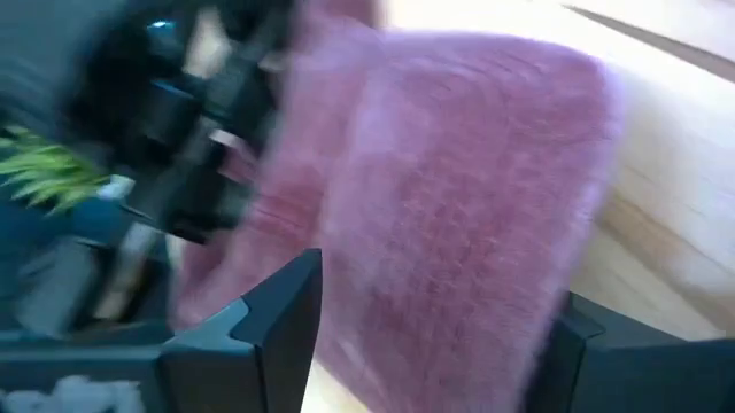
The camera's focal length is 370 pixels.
Prompt: how far away is point column 512, row 334 from the camera in this shot
Give it in centimetres. Roughly is fine. Digits only.
Response: 8

Prompt: Give the depth of point column 655, row 82 relative to the camera. Give it in centimetres. Roughly is fine. Digits only.
Response: 10

Prompt: Which is at less depth: point column 307, row 263 or point column 257, row 173?
Response: point column 307, row 263

Prompt: From this vantage point, how far off is point column 211, row 44? Give it in centimetres. Roughly is fine. Digits only.
Response: 17

Prompt: Distance of point column 286, row 361 from the lens? Give it in centimetres. Roughly is fine. Digits only.
Response: 7

Prompt: Find the depth of point column 527, row 269. Give it in centimetres. Roughly is fine. Digits only.
Response: 8

Prompt: how far away is point column 527, row 269 from point column 655, row 82
Give it in centimetres. Roughly is fine. Digits only.
Response: 6

